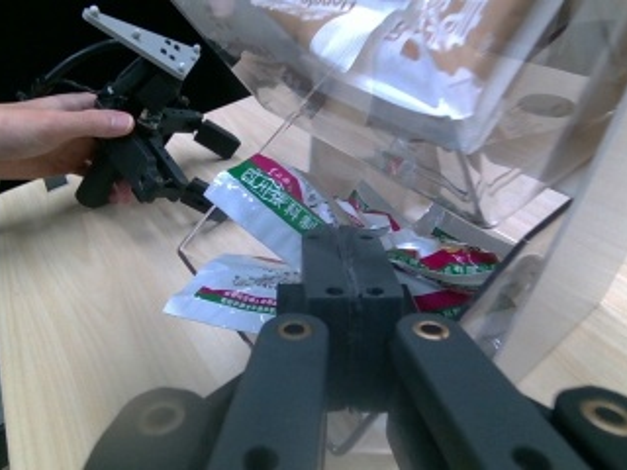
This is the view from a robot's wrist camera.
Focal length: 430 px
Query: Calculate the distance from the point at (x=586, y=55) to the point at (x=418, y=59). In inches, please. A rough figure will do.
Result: 2 in.
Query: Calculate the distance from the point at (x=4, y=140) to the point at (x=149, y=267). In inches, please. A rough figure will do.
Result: 5 in.
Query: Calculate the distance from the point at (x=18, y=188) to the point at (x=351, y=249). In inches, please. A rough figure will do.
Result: 18 in.
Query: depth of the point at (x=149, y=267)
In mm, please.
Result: 319 mm.
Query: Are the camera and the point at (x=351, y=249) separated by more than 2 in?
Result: Yes.
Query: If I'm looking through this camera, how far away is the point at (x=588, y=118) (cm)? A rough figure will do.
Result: 12 cm.
